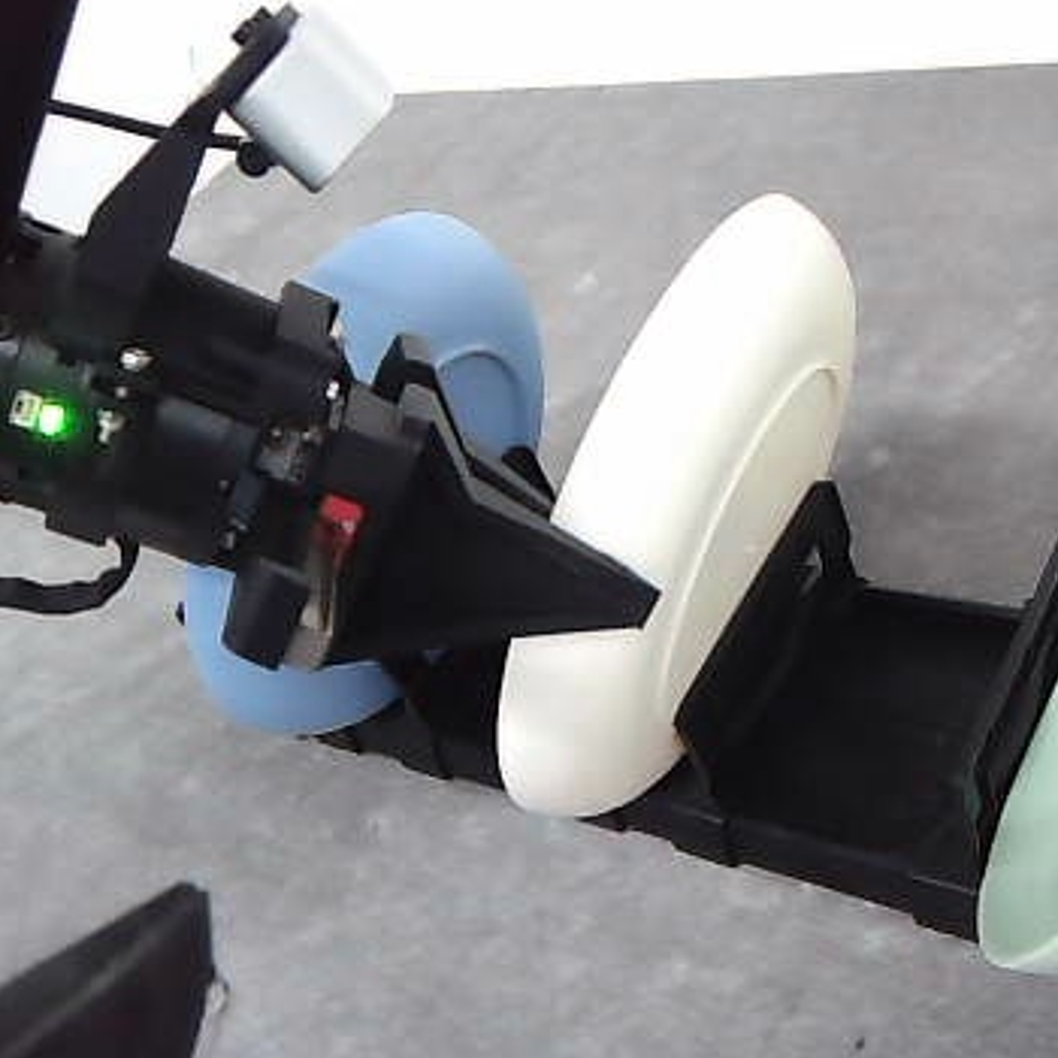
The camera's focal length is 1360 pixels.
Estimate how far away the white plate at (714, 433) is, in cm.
38.9
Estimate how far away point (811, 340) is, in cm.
38.9
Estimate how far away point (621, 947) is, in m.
0.45
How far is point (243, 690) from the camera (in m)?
0.46
